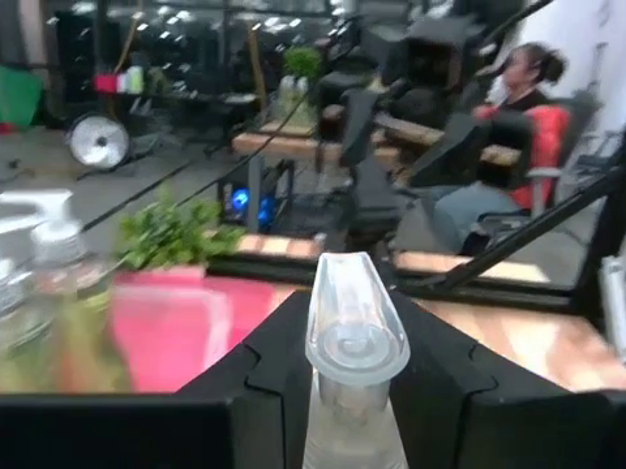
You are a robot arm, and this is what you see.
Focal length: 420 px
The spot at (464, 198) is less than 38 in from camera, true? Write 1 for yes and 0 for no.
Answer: 0
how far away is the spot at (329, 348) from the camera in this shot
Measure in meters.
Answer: The camera is 0.080 m from the spot at (329, 348).
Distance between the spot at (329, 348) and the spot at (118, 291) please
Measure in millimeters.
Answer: The distance is about 316 mm.
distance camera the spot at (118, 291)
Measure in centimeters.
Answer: The spot at (118, 291) sits about 34.8 cm away.
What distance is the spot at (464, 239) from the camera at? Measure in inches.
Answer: It's 81.9 in away.
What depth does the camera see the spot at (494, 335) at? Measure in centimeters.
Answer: I'd say 56.4 cm.
